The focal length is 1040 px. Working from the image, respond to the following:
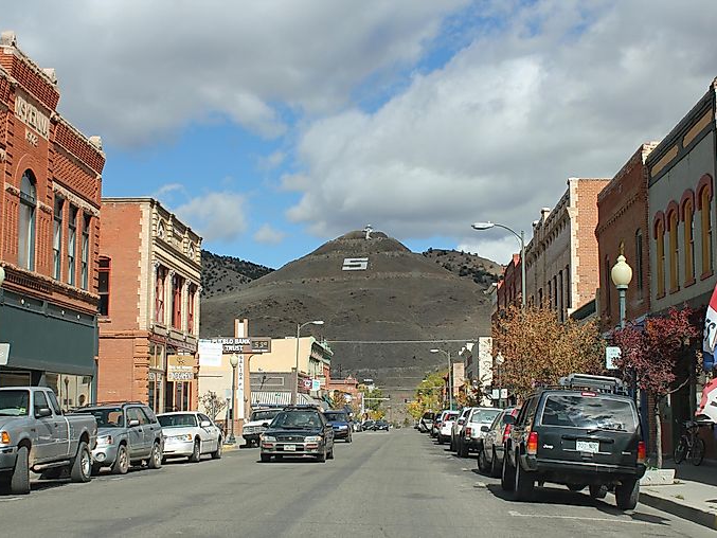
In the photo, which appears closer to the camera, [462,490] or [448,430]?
[462,490]

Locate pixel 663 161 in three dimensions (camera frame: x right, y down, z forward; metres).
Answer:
(9.00, -3.17, 30.50)

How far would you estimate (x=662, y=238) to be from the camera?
1220 inches

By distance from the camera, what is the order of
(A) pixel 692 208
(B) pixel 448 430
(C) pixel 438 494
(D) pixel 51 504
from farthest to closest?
(B) pixel 448 430 → (A) pixel 692 208 → (C) pixel 438 494 → (D) pixel 51 504

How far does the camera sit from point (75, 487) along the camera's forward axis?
67.3 ft

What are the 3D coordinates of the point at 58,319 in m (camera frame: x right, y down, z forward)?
(-10.37, 1.74, 36.34)

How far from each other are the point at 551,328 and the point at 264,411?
18409mm

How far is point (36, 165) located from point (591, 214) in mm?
24566

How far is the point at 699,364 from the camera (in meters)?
26.2

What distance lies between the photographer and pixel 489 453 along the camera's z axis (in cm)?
2538

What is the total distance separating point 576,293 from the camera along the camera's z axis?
47.0 metres

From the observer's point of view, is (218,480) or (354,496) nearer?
(354,496)

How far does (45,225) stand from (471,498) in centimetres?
2141

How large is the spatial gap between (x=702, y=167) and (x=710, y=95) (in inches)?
80.2

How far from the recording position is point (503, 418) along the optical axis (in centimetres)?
2254

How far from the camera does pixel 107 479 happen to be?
76.5ft

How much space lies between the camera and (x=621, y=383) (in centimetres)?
2413

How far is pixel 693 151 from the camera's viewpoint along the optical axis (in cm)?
2719

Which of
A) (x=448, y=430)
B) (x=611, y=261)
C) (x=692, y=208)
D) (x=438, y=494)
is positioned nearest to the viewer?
(x=438, y=494)

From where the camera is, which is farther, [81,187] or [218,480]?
[81,187]

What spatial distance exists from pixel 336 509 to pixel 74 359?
24.3 metres

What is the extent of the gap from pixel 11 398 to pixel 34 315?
574 inches

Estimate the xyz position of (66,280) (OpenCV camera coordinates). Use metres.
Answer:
(-10.47, 0.40, 37.59)
